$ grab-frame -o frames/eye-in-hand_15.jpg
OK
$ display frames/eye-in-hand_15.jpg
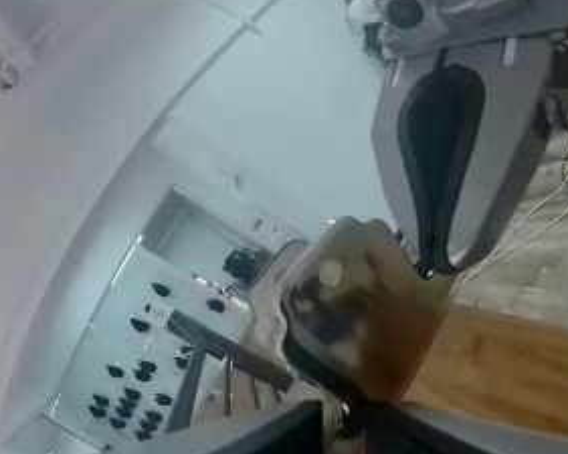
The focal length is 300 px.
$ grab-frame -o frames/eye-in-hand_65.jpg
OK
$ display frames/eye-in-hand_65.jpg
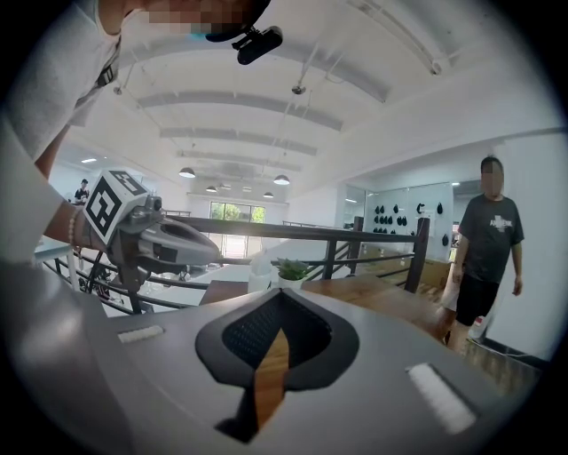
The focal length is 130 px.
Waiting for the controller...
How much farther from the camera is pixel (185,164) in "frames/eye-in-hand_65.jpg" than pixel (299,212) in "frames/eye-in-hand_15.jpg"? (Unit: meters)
2.15
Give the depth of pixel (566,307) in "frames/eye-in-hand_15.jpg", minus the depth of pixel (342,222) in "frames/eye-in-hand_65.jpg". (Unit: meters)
-2.85
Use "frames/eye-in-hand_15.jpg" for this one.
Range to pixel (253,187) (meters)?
2.65
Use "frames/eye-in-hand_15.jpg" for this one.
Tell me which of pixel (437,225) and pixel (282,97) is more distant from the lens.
pixel (282,97)
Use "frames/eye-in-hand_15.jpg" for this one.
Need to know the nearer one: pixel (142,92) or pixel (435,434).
pixel (435,434)
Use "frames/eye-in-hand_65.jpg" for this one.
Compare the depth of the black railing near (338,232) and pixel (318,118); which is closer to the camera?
black railing near (338,232)
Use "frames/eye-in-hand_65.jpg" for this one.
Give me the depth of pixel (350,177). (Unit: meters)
2.85
